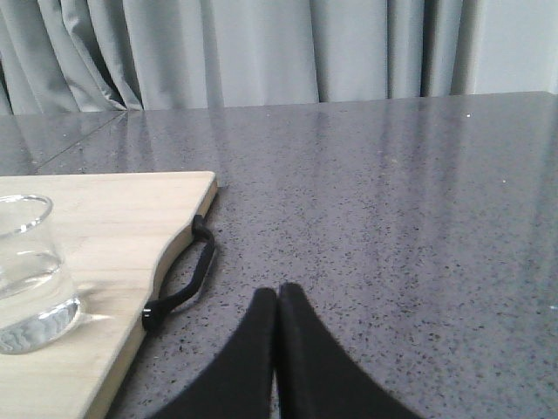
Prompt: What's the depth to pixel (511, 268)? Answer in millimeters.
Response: Approx. 265 millimeters

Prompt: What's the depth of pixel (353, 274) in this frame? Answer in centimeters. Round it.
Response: Approx. 27 centimeters

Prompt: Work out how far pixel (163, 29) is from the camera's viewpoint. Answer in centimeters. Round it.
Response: Approx. 67 centimeters

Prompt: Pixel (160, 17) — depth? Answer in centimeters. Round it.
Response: Approx. 67 centimeters

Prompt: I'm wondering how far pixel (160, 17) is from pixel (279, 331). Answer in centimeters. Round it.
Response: Approx. 68 centimeters

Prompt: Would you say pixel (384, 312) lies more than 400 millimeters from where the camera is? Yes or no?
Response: No

